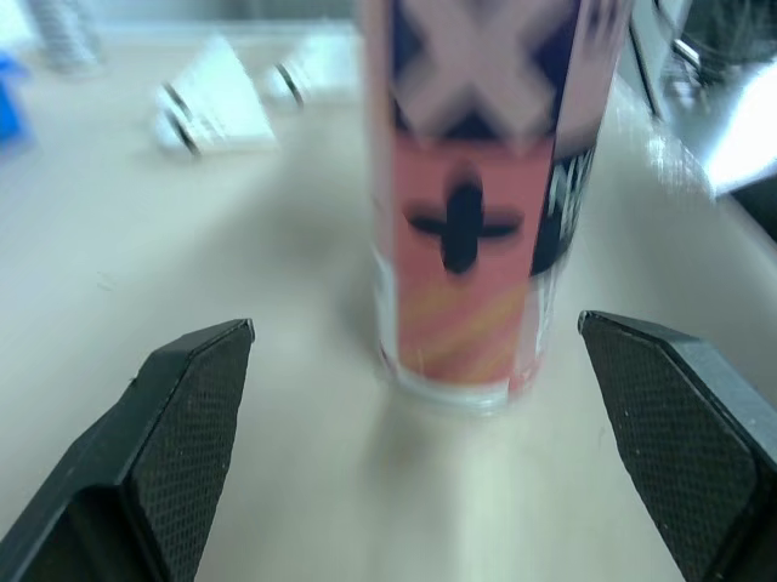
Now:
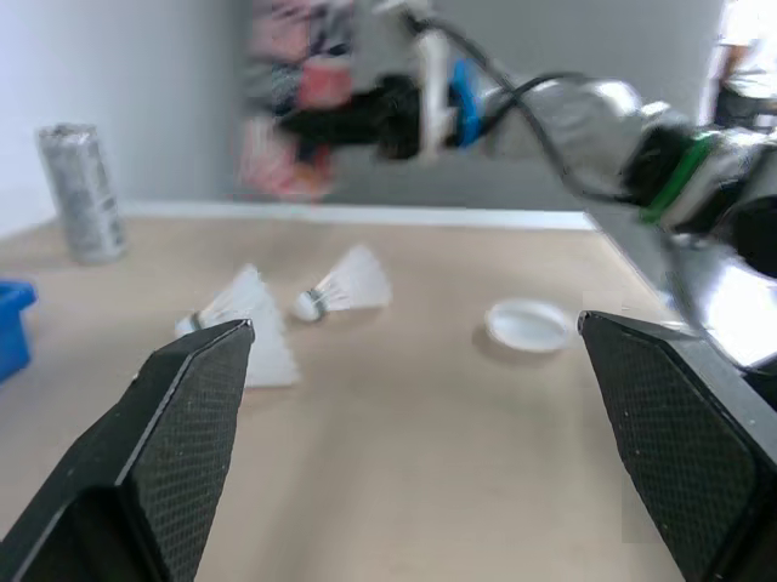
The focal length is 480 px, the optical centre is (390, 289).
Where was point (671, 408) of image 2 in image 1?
on the gripper
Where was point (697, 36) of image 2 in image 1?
out of view
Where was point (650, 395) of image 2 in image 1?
on the gripper
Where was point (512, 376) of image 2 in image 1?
hidden
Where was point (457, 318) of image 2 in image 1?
hidden
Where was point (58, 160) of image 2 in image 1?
out of view
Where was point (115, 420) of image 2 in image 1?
on the gripper
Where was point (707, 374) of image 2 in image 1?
on the gripper
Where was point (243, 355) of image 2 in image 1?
on the gripper
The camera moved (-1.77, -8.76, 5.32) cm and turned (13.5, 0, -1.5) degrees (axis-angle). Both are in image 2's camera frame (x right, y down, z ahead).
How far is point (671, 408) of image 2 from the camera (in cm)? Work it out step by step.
Match in image 1: it moves with the camera, so can't triangulate
Depth ≈ 7.1 cm
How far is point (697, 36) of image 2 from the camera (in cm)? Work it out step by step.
Match in image 1: out of view, so can't triangulate
Depth ≈ 83.4 cm
